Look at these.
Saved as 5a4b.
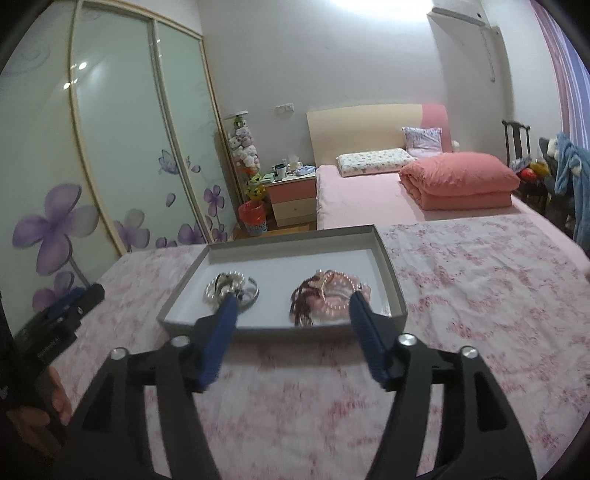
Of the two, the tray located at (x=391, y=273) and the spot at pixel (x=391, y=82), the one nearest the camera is the tray located at (x=391, y=273).
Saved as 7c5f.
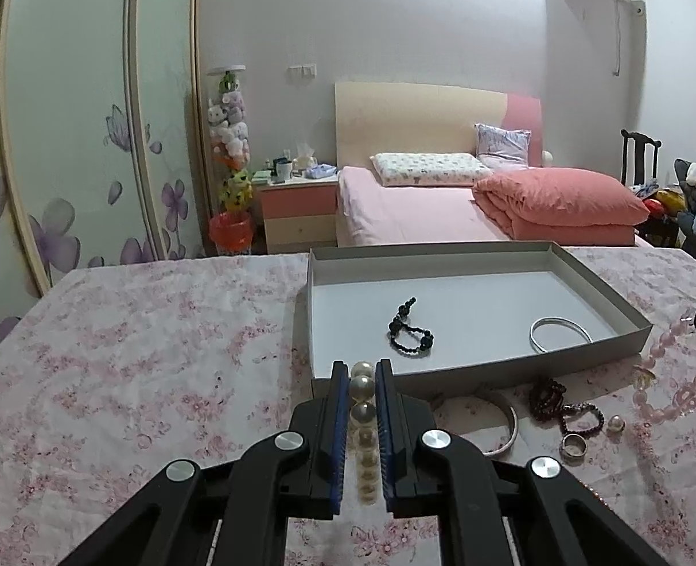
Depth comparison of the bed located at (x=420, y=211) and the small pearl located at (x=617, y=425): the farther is the bed.
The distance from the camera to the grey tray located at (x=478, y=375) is 24 cm.
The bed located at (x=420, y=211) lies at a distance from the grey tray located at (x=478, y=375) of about 136 cm.
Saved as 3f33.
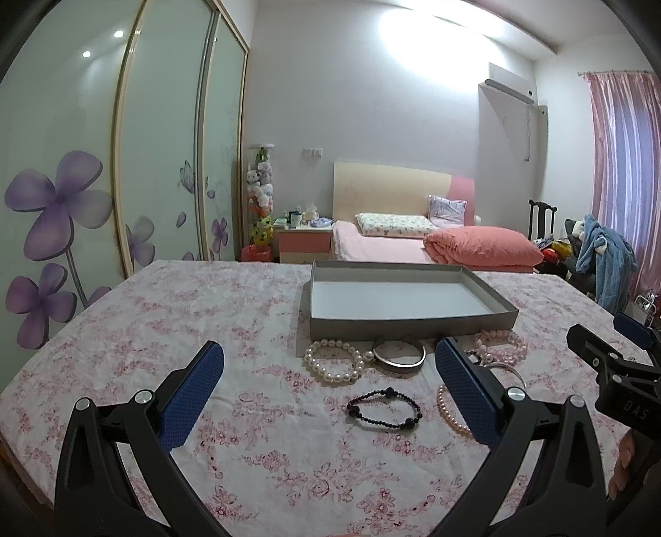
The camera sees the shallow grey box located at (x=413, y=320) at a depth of 31 cm.
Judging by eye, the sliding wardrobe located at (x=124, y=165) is 71 cm from the camera.
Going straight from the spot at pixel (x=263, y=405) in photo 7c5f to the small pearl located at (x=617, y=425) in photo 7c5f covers 27 cm.
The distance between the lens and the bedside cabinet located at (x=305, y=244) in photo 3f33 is 215 cm.
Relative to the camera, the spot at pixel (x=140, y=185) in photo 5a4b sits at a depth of 108 cm.
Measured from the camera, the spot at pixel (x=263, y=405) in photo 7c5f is 25 cm away.
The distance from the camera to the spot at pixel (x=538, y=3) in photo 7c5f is 171 cm.
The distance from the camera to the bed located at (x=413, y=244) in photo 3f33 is 187 cm.
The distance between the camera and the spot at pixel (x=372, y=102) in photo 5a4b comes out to 183 cm.
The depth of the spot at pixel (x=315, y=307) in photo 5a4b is 28 cm.
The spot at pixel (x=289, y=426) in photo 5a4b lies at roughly 16 cm from the camera.
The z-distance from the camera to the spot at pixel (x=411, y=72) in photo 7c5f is 199 cm.
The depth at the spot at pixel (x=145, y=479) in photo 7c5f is 18 cm.
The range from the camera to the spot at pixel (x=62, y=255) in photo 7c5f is 81 cm.
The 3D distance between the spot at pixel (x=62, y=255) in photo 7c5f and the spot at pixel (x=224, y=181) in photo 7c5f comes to 137 cm.
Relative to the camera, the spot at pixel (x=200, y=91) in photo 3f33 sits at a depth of 118 cm.
